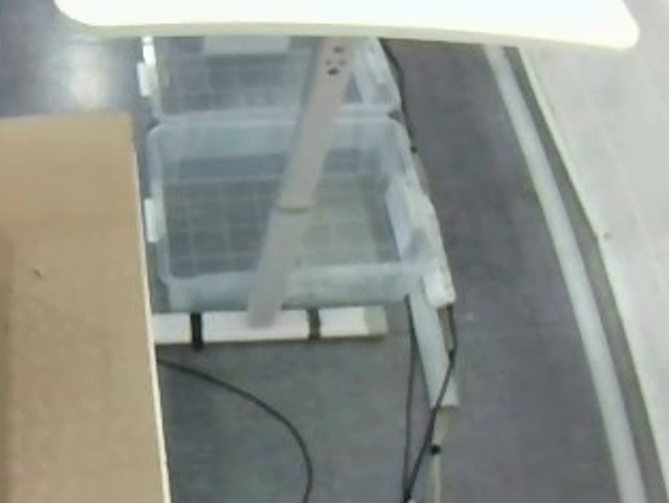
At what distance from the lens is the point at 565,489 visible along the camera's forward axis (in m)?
1.426

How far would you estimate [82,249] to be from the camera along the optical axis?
50.8 cm

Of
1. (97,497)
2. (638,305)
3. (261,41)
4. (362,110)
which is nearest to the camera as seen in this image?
(97,497)

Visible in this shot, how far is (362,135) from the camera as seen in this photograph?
5.388 ft

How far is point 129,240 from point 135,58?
4.492ft

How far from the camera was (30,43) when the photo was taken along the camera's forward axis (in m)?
1.742

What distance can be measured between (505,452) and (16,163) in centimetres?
115.8

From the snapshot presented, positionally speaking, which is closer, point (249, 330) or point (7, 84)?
point (249, 330)

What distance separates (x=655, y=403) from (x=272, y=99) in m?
1.054

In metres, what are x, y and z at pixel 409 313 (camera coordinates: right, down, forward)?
(0.151, 0.121, 1.550)

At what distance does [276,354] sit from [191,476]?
28.6 cm

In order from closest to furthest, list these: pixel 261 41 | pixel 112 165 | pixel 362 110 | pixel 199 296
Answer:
pixel 112 165 < pixel 199 296 < pixel 362 110 < pixel 261 41

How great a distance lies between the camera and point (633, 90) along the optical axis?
1496 mm

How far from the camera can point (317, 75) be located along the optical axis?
87.6 centimetres

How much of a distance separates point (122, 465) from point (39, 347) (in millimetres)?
96

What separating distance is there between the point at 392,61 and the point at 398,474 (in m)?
1.045

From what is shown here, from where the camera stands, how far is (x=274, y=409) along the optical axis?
4.575 ft

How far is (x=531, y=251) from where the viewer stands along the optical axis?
1.703m

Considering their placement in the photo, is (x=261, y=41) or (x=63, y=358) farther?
(x=261, y=41)

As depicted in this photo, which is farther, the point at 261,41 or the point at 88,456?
the point at 261,41

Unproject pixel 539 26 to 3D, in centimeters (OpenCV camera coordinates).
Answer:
(20.6, -22.3, 73.4)

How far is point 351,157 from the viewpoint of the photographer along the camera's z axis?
1676mm

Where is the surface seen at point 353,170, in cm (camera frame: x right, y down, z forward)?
(4.4, -17.8, 169.4)
